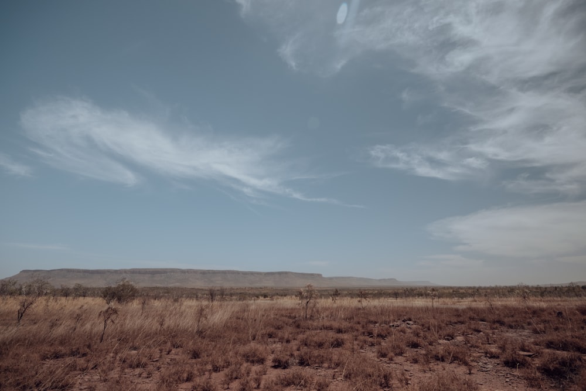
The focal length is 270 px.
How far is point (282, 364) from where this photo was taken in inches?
275

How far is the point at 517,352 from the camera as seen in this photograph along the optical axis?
7.25m

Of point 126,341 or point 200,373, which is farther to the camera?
point 126,341

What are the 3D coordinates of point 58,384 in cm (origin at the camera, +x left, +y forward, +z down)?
(472, 547, 381)

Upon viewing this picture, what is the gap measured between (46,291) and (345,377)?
72.3 ft

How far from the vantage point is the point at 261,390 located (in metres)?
5.44

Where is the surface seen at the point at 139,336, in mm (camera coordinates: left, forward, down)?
(4921, 8734, 4535)

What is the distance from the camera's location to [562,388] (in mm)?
5156

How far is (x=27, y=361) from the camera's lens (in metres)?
6.21

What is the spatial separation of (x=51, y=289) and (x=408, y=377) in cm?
2435

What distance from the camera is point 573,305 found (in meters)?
16.1

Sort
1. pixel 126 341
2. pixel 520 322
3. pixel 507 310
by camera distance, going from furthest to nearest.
pixel 507 310, pixel 520 322, pixel 126 341

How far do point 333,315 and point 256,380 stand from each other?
8758mm

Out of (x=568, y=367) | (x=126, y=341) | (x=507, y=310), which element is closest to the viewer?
(x=568, y=367)

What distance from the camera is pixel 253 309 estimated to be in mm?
15297

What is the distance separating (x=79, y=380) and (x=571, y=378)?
10.2 meters

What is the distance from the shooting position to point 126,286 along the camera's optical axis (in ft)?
64.0

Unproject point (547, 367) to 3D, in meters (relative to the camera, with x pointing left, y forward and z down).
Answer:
(-5.59, 5.97, 3.77)

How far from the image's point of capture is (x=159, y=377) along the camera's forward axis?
240 inches

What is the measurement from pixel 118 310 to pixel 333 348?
822 cm

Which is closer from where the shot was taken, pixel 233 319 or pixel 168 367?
pixel 168 367

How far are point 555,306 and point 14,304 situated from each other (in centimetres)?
2951

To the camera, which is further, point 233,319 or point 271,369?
point 233,319
